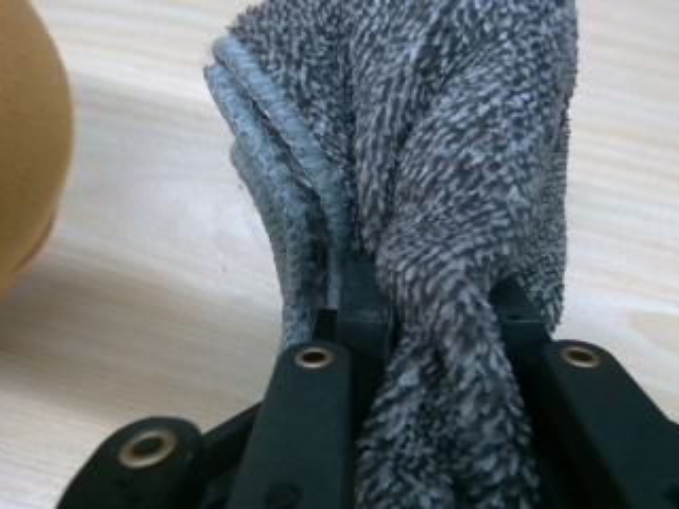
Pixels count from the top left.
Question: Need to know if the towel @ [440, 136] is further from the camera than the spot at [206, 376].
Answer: no

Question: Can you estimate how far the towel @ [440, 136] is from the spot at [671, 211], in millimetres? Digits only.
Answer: 168

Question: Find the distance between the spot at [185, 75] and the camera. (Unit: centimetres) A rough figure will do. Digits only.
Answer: 23

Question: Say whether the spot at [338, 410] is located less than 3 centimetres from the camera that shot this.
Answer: no

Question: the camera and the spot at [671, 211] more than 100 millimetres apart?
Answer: yes

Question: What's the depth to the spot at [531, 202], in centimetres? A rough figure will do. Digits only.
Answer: 8

